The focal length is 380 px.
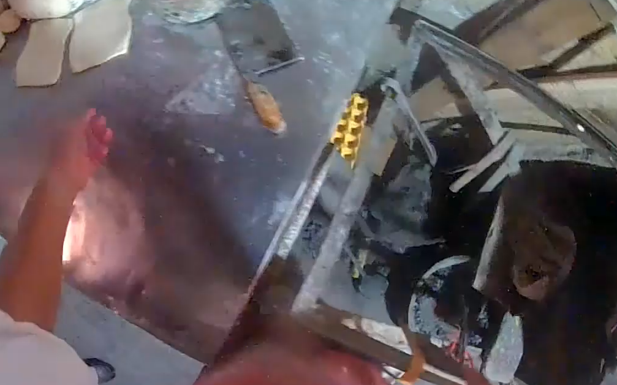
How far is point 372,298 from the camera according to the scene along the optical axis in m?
1.193

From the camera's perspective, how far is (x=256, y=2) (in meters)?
0.603

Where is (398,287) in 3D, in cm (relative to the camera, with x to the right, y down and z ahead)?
(30.0, 30.3, 119.0)

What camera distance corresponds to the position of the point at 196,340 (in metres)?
0.534

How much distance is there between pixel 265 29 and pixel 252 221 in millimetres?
324

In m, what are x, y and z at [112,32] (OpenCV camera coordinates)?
(-0.348, -0.317, 0.592)

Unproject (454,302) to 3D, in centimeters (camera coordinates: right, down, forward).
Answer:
(49.6, 34.7, 115.0)

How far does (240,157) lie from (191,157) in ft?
0.251

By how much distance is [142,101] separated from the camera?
1.890 feet

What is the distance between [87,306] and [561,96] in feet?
4.797

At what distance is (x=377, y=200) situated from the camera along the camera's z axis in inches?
47.70

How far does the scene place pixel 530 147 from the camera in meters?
0.808

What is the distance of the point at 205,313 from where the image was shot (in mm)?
534

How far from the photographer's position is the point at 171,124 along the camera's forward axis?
57.1 centimetres

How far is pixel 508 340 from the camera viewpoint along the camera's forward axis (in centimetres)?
92.5
